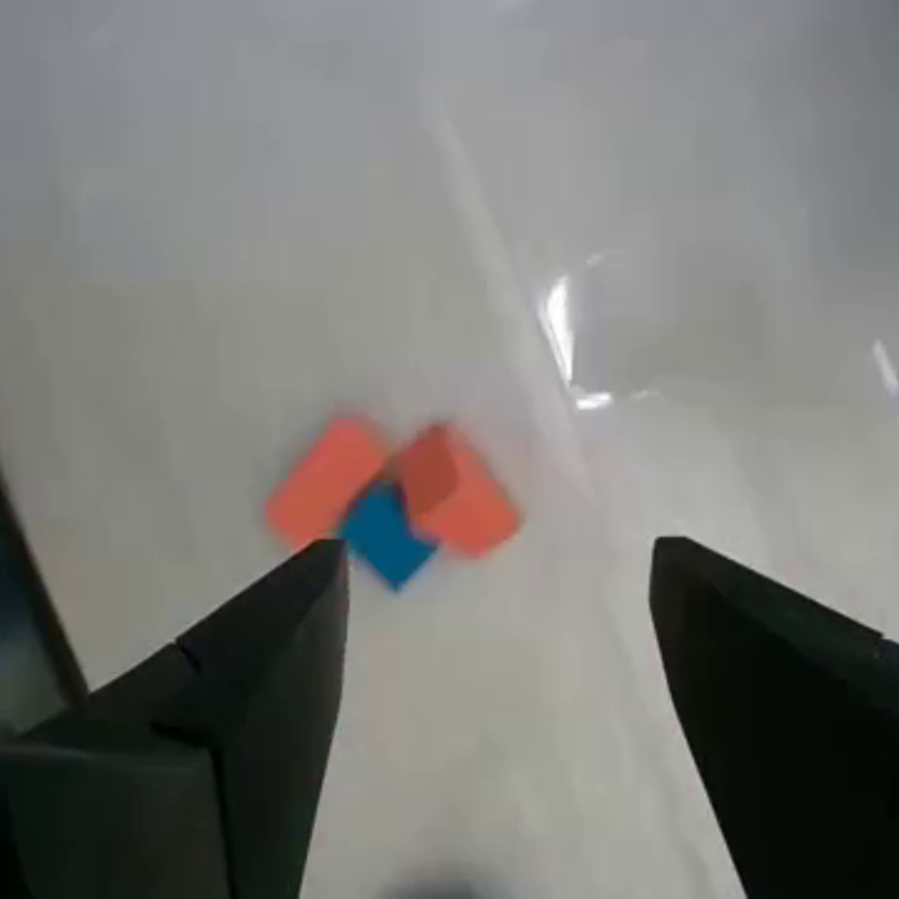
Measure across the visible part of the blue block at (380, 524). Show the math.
True span ≈ 4.0 cm
Edges: (356, 502), (424, 565)
Span in pixels = √((424 - 356)² + (565 - 502)²) = 93 px
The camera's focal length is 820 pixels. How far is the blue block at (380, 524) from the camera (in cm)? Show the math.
Depth = focal length × true span / span in pixels = 820 × 4.0 / 93 = 35.3 cm
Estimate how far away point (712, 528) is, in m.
0.325
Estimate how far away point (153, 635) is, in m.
0.415
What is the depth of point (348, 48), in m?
0.335
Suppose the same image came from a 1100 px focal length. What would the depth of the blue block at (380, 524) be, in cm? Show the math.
Depth = focal length × true span / span in pixels = 1100 × 4.0 / 93 = 47.3 cm
